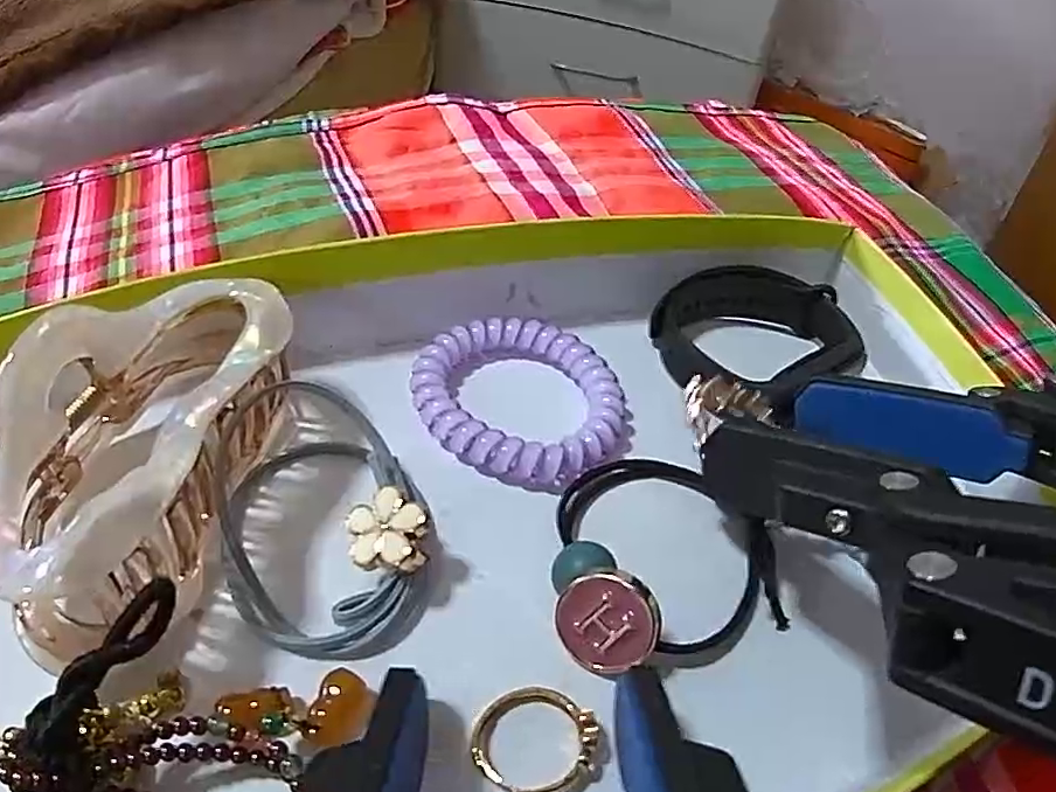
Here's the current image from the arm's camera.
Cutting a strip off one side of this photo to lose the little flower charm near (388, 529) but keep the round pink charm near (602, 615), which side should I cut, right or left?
left
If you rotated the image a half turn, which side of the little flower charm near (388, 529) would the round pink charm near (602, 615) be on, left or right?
left
